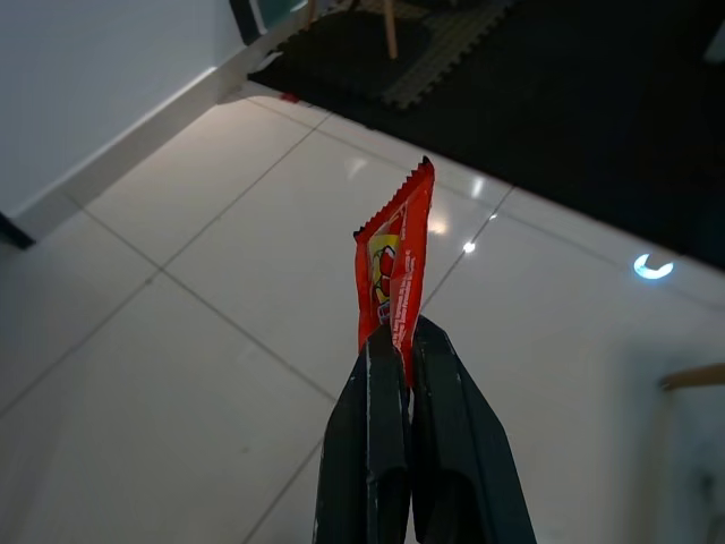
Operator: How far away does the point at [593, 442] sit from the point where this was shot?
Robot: It's 807 mm away.
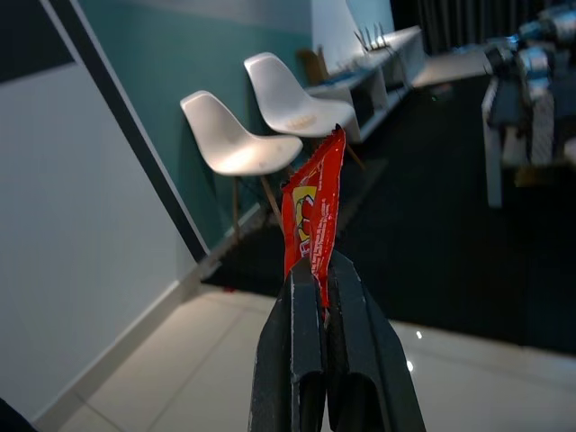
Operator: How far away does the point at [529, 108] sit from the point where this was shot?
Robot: It's 1068 mm away.
